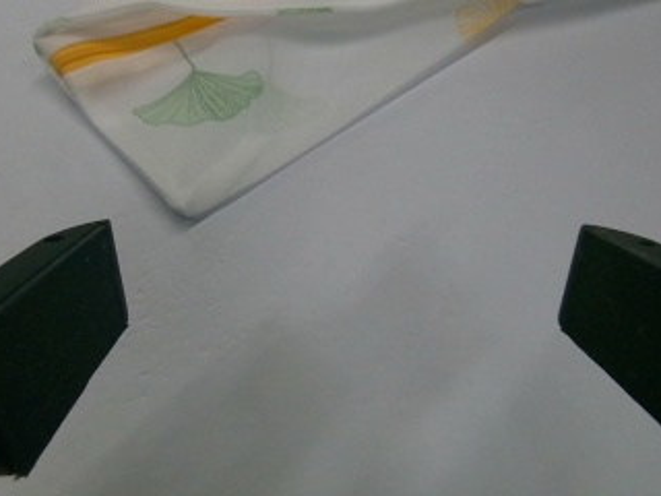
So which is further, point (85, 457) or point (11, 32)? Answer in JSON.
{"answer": "point (11, 32)"}

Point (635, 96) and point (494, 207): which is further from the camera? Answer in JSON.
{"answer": "point (635, 96)"}

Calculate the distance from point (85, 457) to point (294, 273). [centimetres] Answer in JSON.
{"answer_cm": 8.1}

